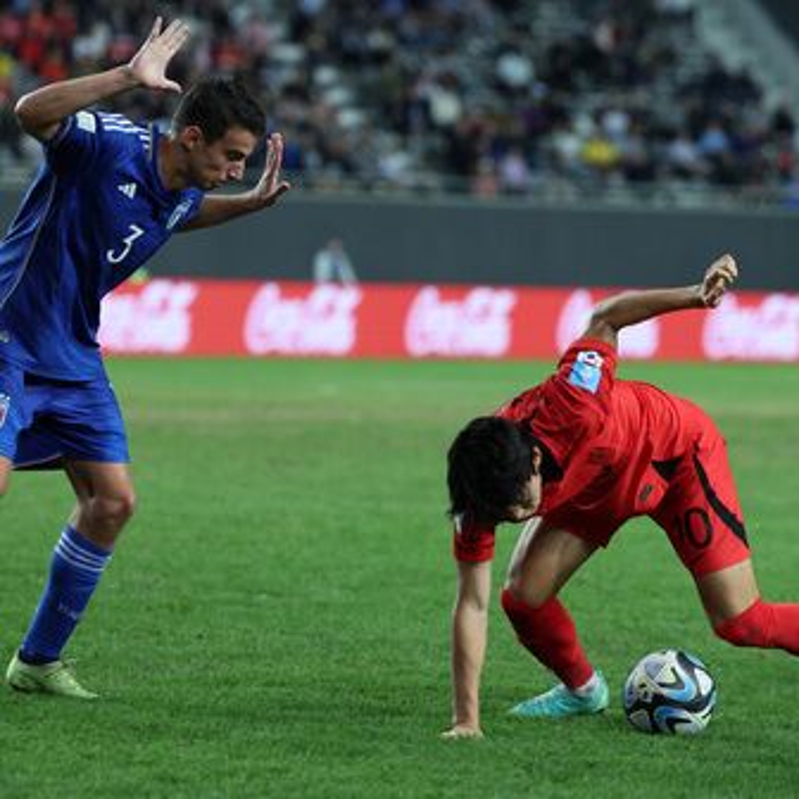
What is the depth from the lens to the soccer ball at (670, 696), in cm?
1458.6
